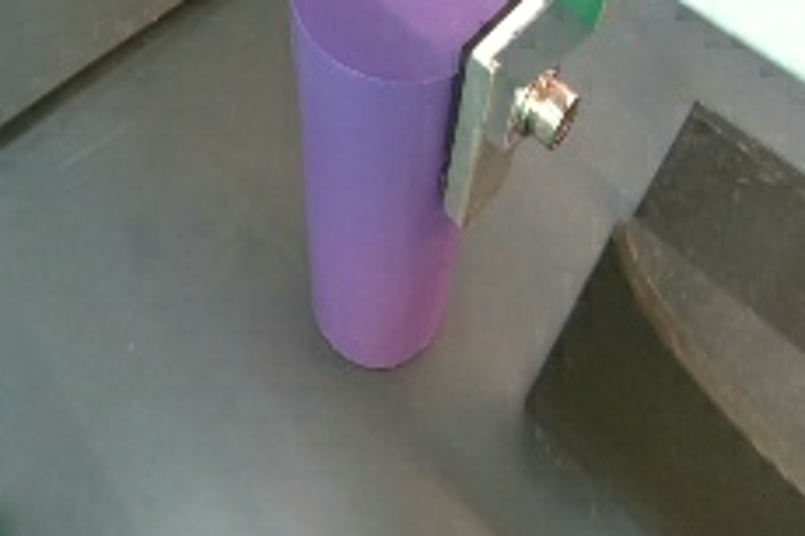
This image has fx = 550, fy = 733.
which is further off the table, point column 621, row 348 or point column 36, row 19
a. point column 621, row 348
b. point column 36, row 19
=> a. point column 621, row 348
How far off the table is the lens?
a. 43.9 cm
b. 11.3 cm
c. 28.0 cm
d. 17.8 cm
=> d. 17.8 cm
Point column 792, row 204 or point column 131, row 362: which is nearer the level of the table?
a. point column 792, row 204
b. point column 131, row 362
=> b. point column 131, row 362
